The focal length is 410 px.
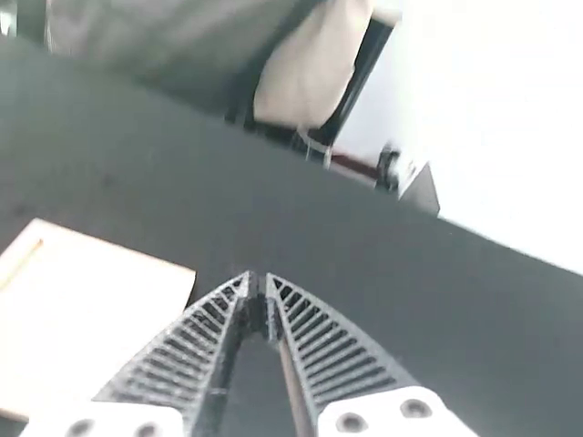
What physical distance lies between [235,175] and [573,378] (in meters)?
0.363

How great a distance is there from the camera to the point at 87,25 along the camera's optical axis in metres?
0.486

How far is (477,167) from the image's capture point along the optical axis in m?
1.123

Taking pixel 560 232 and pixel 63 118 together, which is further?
pixel 560 232

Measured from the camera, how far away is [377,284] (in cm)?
37.0

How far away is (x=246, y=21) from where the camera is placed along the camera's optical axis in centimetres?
52.4

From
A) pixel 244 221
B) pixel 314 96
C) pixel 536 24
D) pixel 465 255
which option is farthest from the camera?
pixel 536 24

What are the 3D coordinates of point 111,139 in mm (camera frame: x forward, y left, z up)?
(389, 164, 68)

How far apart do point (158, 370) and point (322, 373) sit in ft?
0.112

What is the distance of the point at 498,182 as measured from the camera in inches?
44.28

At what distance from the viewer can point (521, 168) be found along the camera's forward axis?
3.550ft

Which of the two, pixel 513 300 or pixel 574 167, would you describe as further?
pixel 574 167

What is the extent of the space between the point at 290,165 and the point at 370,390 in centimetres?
38.1

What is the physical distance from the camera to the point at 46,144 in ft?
1.174

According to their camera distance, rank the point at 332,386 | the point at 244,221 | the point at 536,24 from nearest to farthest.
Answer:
the point at 332,386, the point at 244,221, the point at 536,24

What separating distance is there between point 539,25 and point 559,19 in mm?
38

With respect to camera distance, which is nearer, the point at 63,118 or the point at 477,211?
the point at 63,118

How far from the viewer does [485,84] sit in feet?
3.292

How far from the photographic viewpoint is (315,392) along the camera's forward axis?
83 mm

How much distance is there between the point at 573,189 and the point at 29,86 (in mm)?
1187

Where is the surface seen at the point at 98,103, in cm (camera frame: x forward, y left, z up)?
(42.0, 19.0, 11.0)

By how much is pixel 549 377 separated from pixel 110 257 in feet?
1.244

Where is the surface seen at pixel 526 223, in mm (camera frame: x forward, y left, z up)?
(1162, -669, -31)
